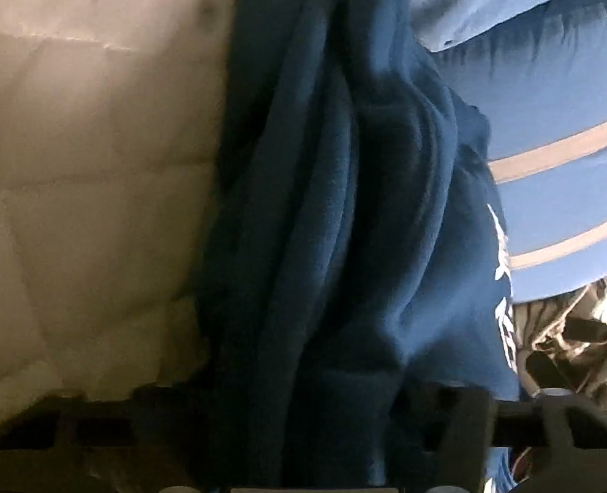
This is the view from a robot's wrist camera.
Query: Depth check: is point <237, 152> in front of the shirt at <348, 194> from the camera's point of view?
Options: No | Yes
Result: No
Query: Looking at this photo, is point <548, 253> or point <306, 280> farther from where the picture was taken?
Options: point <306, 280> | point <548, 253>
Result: point <548, 253>
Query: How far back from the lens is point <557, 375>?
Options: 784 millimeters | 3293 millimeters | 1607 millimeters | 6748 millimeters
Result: 784 millimeters
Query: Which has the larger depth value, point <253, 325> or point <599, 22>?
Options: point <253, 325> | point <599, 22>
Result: point <599, 22>
